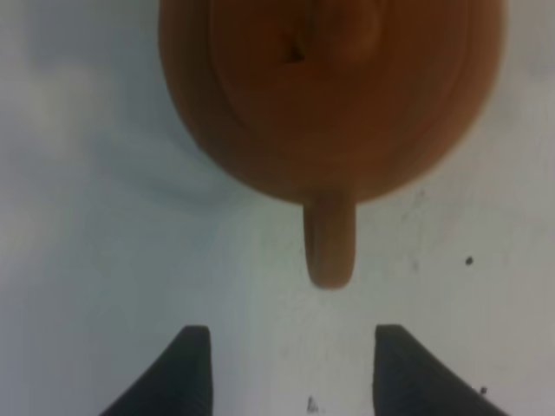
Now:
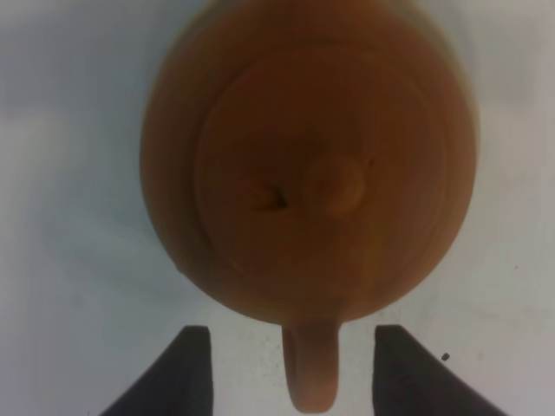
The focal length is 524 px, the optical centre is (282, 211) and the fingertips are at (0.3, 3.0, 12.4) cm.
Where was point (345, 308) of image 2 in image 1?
[361, 177]
